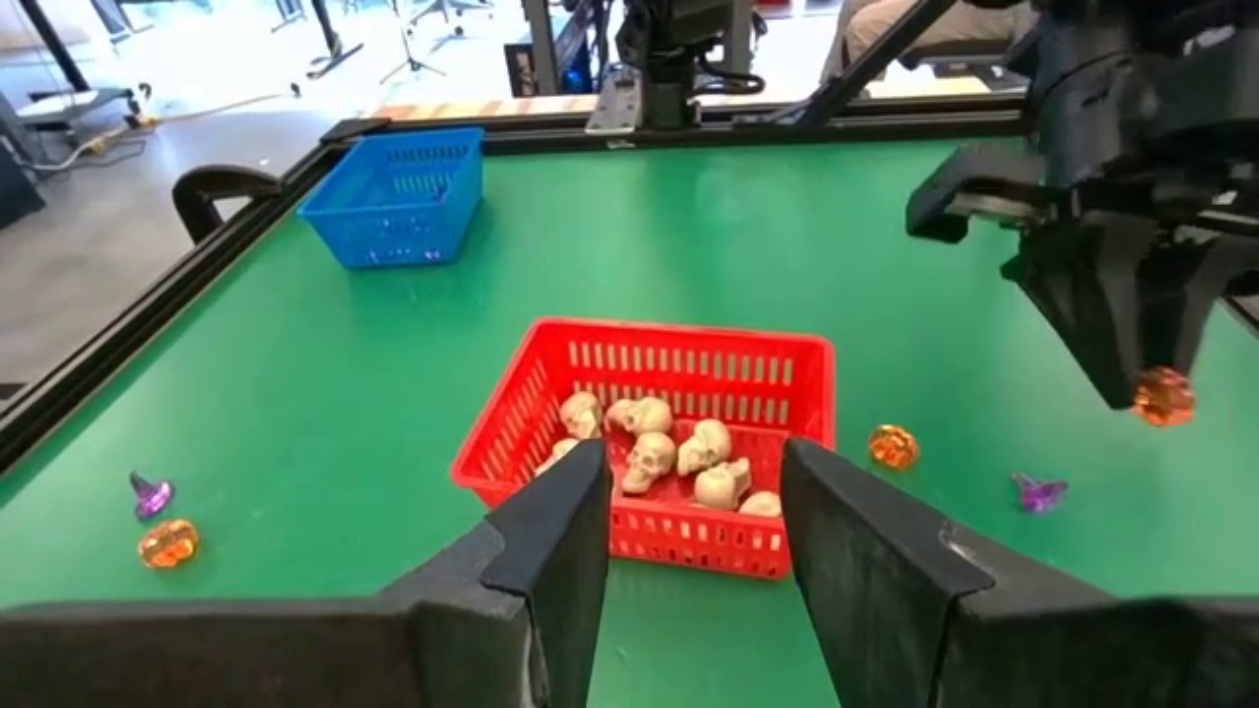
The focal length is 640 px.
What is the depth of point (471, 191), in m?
0.53
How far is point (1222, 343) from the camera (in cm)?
36.4
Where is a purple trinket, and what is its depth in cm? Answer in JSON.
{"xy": [154, 494], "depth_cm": 31.9}
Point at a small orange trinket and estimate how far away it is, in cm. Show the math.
Position in the image: (894, 445)
Opposite edges: (870, 435), (916, 458)
Span in the image = sqrt((916 - 870)^2 + (458 - 435)^2) = 51 px
True span: about 2.4 cm
Distance = focal length * true span / span in the image = 640 * 2.4 / 51 = 30.1 cm
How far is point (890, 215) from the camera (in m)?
0.51
